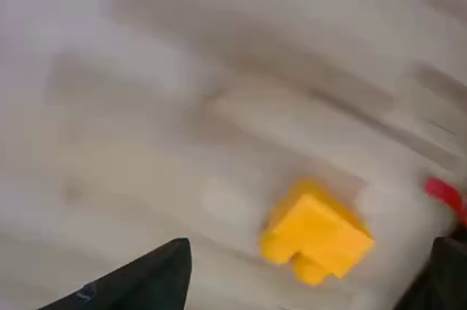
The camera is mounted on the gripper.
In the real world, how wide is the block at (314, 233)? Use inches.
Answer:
approx. 2.7 in
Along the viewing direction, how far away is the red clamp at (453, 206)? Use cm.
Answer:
approx. 27.5 cm
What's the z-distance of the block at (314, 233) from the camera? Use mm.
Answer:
approx. 241 mm
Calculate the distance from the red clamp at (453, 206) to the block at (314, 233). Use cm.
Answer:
approx. 11.5 cm
